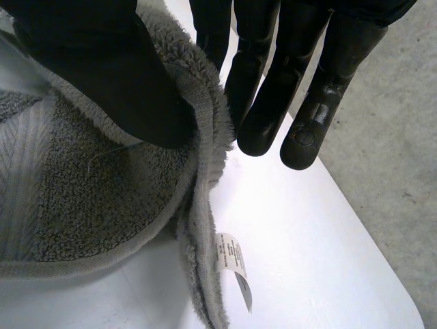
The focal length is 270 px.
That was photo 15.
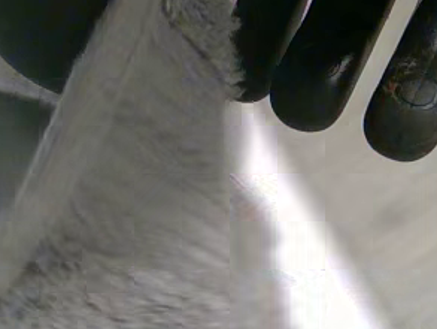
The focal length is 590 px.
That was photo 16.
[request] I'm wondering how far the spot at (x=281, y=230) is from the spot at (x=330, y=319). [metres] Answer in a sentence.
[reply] My estimate is 0.092m.
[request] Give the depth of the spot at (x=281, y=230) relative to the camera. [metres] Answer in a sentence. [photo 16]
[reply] Its depth is about 0.567m.
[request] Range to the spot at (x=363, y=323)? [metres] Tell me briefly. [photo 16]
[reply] Estimated at 0.595m.
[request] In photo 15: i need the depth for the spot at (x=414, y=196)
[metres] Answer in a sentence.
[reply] The camera is 0.539m from the spot at (x=414, y=196).
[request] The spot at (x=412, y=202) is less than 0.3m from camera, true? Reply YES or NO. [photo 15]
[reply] NO
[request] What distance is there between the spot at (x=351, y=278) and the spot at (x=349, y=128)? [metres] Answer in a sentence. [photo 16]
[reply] I'd say 0.159m.
